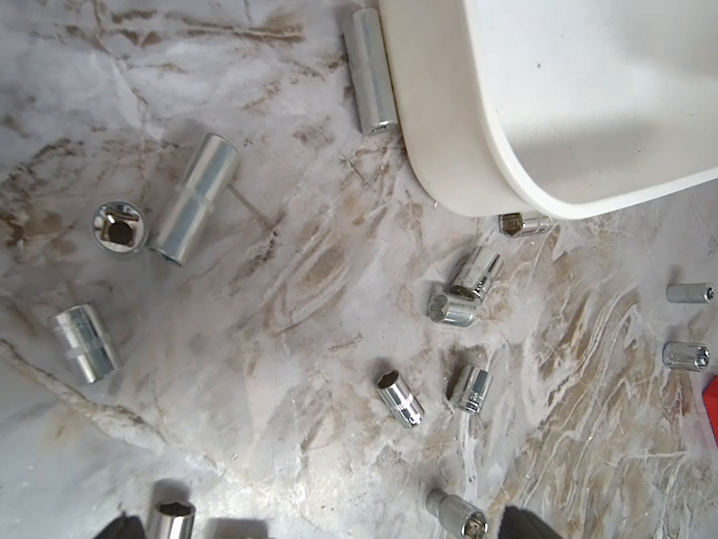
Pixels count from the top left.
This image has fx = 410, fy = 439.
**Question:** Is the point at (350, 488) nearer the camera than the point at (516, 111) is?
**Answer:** Yes.

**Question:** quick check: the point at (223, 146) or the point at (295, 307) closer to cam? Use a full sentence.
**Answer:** Between the point at (223, 146) and the point at (295, 307), the one closer to the camera is the point at (223, 146).

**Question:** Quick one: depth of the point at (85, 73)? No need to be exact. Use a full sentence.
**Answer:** The point at (85, 73) appears at a camera distance of 6 in.

